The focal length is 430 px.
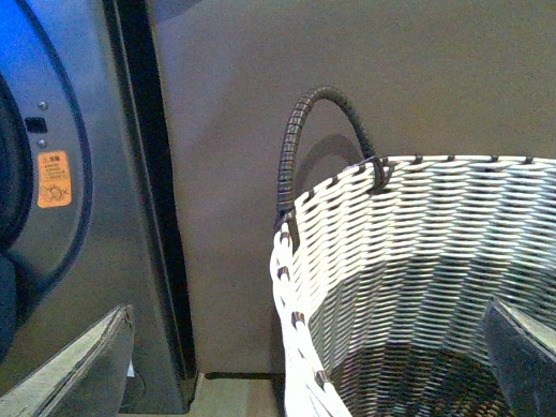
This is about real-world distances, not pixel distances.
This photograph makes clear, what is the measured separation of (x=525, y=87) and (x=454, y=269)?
202 mm

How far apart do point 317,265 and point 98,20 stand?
0.920 feet

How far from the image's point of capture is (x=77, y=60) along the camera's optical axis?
369mm

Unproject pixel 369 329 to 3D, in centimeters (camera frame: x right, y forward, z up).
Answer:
(10.9, 51.0, -14.5)

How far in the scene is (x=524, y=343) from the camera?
8.4 cm

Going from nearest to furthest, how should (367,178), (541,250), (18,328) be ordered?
(367,178)
(541,250)
(18,328)

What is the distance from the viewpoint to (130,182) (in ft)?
1.418

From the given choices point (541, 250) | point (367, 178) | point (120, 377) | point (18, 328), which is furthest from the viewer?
point (18, 328)

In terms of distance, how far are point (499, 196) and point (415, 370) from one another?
0.257 metres

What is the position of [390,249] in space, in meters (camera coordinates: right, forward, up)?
(0.119, 0.457, -0.044)

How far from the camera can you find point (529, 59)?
0.385 metres

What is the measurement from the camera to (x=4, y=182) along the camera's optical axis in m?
0.439

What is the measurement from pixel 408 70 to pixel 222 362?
45.2 cm

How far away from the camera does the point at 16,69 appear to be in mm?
375

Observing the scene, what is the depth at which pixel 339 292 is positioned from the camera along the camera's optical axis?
1.437ft

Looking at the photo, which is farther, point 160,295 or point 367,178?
point 160,295

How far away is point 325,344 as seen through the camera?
1.514ft

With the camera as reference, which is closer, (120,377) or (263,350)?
(120,377)

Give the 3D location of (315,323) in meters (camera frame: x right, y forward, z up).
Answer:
(0.036, 0.416, -0.112)

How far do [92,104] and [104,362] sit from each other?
36.1 centimetres

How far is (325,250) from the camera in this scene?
0.387 meters

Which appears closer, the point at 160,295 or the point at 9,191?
the point at 9,191

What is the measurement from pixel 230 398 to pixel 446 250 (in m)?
0.437
